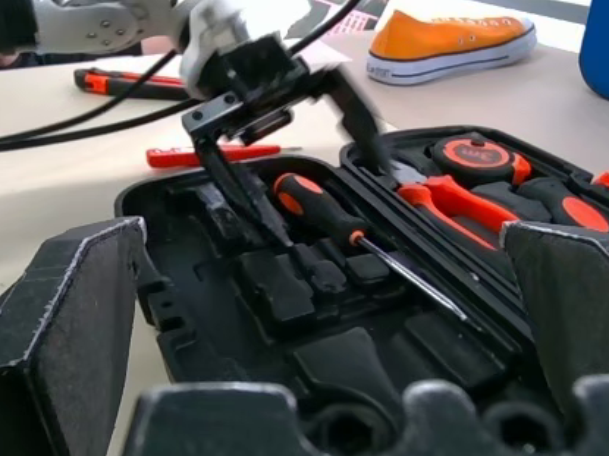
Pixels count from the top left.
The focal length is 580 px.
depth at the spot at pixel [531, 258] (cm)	9.5
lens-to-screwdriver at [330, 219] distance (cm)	32.1
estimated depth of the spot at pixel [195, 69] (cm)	31.3
